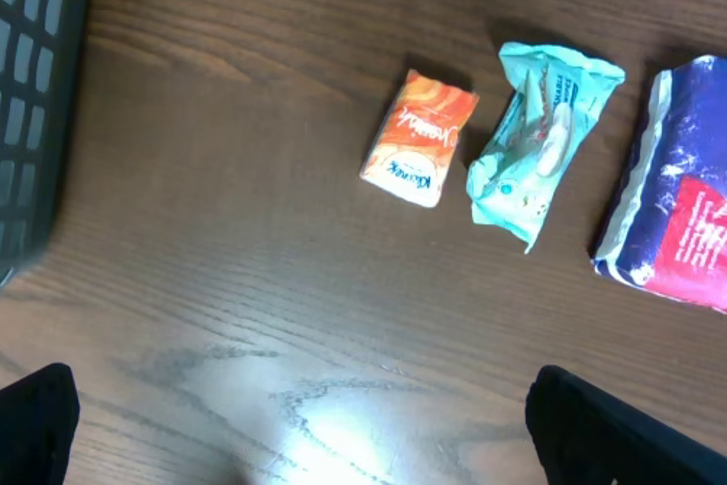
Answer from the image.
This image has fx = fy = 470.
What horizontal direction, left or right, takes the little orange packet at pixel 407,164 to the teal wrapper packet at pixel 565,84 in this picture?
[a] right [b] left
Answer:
a
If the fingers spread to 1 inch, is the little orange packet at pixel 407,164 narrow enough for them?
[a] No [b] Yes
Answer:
a
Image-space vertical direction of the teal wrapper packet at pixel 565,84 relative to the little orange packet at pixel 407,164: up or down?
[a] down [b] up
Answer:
b
